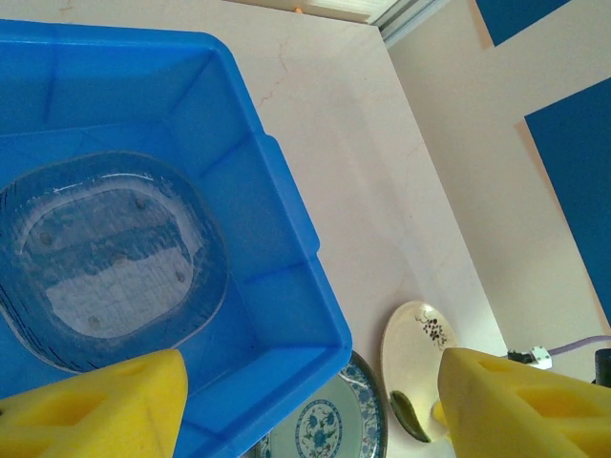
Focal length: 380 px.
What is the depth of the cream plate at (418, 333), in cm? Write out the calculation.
Actual size ≈ 14.9 cm
Edges: (409, 432), (423, 303)
Size in pixels = sqrt((423 - 409)^2 + (432 - 303)^2) = 130 px
Distance = focal length * actual size / size in pixels = 380 * 14.9 / 130 = 43.6 cm
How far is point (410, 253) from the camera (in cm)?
49.6
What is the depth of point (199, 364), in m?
0.28
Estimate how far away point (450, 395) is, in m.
0.09
